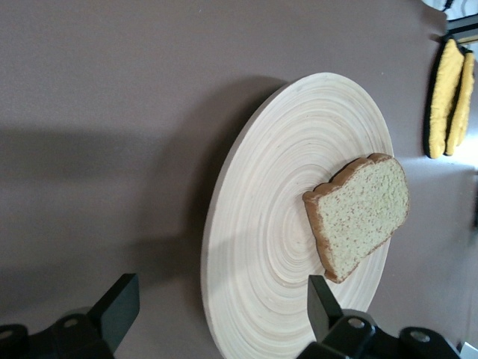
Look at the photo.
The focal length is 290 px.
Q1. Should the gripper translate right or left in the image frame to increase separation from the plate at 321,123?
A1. Left.

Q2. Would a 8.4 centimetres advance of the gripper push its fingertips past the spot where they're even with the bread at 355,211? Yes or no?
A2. No.

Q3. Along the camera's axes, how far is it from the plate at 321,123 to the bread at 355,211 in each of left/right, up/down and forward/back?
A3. 5.0 centimetres to the right, then 9.3 centimetres down, then 3.8 centimetres forward.

